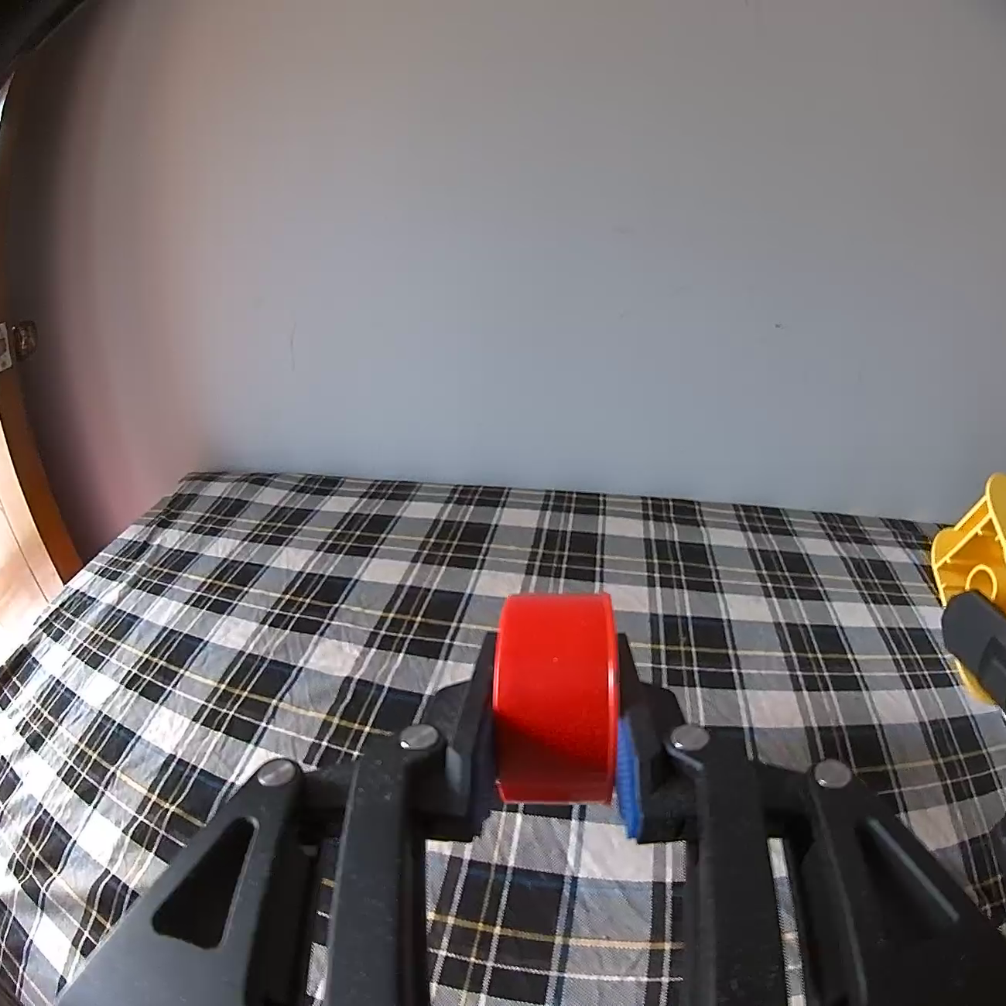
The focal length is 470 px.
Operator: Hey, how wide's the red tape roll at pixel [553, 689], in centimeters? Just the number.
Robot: 2.6
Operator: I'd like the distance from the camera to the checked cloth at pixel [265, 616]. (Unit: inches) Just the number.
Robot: 8.6
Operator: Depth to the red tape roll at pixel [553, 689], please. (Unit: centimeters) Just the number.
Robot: 9.4
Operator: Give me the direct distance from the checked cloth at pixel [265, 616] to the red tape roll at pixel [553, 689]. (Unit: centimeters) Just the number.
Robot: 20.0
